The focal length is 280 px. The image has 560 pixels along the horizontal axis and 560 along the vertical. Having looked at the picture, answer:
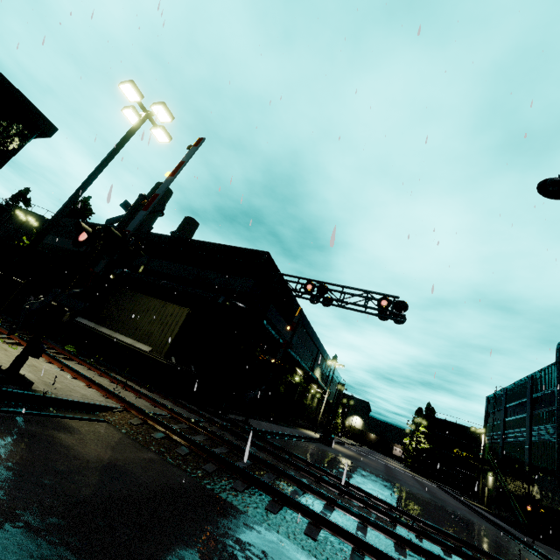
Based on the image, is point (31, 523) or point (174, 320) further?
point (174, 320)

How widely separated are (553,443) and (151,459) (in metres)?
35.0

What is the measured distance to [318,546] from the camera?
4824 mm

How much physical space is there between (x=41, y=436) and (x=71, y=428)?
0.93 m

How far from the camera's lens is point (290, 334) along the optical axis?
17625 millimetres

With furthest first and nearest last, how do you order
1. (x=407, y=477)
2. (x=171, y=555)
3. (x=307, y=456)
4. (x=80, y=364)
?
(x=407, y=477) > (x=307, y=456) > (x=80, y=364) > (x=171, y=555)

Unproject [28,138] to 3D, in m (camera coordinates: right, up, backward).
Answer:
(-14.14, 7.94, -15.73)

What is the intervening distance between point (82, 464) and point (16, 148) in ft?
61.5

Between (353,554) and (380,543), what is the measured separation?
181 cm

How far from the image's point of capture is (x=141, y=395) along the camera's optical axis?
1020 centimetres

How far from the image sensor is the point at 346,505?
700 centimetres

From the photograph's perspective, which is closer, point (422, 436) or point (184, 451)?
point (184, 451)

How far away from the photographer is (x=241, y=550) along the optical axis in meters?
3.90

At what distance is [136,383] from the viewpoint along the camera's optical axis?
13.0 m

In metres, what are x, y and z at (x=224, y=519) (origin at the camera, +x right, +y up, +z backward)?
(-0.91, -3.92, -4.59)

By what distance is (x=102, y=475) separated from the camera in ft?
14.2

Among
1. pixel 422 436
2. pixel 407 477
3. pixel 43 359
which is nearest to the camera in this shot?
pixel 43 359

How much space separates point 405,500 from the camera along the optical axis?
15398 mm

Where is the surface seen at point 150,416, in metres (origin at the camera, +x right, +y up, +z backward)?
(-3.46, -3.62, -7.46)

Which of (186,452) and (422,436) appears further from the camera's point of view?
(422,436)

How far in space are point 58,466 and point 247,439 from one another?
25.2ft

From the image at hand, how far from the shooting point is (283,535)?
4.79 metres

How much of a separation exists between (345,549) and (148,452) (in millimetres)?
4276
